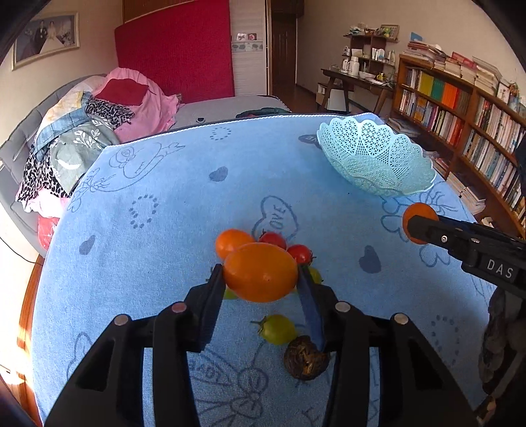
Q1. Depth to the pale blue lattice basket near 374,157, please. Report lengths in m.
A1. Depth: 0.345 m.

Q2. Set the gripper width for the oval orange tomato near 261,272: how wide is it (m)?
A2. About 0.041 m, judging by the image.

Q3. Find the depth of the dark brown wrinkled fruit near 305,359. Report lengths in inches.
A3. Approximately 5.0 in.

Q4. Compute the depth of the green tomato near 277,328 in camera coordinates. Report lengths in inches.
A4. Estimated at 5.9 in.

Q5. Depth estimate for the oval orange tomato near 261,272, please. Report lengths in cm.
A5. Roughly 10.6 cm from the viewpoint.

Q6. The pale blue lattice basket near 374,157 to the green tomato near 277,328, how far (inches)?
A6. I get 14.1 in.

